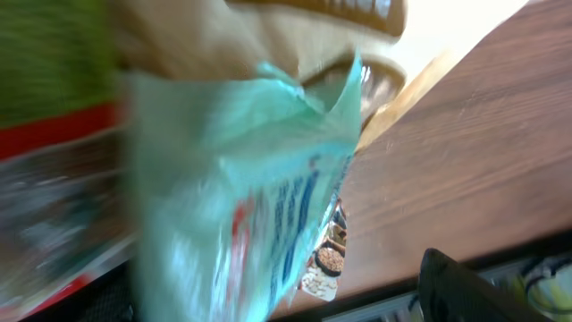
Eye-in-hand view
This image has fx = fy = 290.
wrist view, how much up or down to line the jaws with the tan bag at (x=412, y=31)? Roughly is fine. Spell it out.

seven centimetres up

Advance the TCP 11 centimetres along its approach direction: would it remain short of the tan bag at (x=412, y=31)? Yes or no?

no

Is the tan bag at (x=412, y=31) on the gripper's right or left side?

right

